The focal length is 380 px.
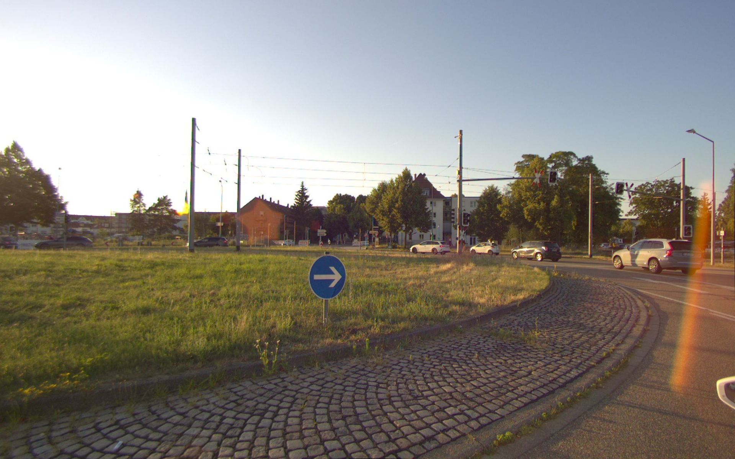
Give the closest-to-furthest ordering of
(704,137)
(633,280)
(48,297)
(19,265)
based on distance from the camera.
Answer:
(48,297), (19,265), (633,280), (704,137)

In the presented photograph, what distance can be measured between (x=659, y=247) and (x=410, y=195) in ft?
134

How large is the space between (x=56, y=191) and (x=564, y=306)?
63.8m

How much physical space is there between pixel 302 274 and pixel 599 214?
206 ft

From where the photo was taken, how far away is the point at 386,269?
12.9 m

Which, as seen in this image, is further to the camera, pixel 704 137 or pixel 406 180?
pixel 406 180

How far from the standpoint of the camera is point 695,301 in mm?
9206

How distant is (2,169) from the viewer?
55.0 m

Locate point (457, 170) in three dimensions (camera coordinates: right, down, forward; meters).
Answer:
(6.05, -4.10, 26.21)

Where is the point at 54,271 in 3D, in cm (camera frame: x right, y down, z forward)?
(-798, 96, 953)

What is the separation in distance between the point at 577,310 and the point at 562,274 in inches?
299

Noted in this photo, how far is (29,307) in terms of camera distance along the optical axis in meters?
5.77

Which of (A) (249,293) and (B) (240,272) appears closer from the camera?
(A) (249,293)

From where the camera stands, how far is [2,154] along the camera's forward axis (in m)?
55.8

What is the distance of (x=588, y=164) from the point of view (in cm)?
4852

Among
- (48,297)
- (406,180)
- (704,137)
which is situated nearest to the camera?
(48,297)

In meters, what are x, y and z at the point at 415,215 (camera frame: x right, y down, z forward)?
(6.70, -2.40, 56.51)

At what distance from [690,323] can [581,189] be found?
47692mm

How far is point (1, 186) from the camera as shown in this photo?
175ft

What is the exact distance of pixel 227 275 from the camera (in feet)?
31.3

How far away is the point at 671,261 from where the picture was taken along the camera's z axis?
18.4 meters

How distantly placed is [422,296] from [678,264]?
58.5 ft

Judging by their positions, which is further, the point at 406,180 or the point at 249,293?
the point at 406,180
